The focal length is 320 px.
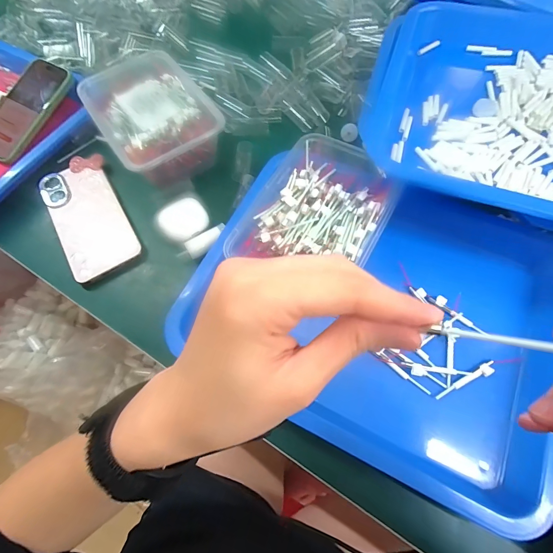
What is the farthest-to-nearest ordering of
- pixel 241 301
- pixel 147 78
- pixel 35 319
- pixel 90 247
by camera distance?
pixel 35 319, pixel 147 78, pixel 90 247, pixel 241 301

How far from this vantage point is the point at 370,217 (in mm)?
298

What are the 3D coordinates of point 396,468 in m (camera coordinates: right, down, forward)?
(0.103, 0.165, 0.274)

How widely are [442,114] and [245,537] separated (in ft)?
1.659

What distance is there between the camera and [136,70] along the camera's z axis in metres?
0.395

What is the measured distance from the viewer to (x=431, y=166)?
0.291 metres

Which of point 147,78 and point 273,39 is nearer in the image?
point 147,78

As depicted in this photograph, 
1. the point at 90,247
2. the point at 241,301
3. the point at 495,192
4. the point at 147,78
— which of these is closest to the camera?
the point at 241,301

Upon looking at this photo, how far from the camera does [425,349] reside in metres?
0.301

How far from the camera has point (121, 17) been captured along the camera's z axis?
0.501 metres

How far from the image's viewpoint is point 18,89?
0.440 meters

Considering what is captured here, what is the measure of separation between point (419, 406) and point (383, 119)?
27.3cm

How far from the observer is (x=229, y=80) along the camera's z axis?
0.444 m

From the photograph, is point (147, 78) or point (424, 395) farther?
point (147, 78)

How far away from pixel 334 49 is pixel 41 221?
49.3cm

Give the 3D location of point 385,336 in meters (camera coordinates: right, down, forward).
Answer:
(0.045, 0.024, 0.130)

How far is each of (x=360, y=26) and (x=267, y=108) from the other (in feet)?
0.688

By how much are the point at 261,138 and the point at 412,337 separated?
352 millimetres

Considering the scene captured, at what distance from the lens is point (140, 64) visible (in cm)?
40.0

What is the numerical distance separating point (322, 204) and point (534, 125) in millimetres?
215

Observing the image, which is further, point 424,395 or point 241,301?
point 424,395

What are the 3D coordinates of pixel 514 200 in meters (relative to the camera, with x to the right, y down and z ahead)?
(0.205, -0.065, 0.275)

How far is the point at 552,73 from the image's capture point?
331 millimetres
